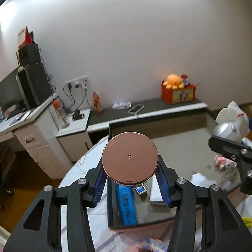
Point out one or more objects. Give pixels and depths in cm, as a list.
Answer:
- dark-rimmed shallow tray [112,194]: 15.6 cm
- copper-coloured round metal container [130,158]: 9.0 cm

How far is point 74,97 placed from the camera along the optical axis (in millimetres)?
1142

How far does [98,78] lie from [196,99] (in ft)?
3.412

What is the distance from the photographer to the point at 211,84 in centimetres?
124.8

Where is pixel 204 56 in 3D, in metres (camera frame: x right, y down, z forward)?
(0.952, -0.856, 1.041)

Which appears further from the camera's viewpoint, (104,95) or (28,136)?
(104,95)

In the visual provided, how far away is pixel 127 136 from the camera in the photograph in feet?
0.330

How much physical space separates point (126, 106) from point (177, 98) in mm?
512

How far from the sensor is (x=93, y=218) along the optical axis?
15.6 centimetres

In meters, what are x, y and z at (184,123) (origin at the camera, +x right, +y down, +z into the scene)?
(0.159, -0.009, 0.299)

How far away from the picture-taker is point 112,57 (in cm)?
99.6

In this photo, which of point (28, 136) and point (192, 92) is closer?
point (28, 136)

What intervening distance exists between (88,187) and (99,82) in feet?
3.839

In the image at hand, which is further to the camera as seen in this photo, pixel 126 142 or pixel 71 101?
pixel 71 101

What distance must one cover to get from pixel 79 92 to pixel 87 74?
0.653ft

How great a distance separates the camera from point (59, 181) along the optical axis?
1027mm

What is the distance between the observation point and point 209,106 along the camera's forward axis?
56.90 inches

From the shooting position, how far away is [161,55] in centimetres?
103.2
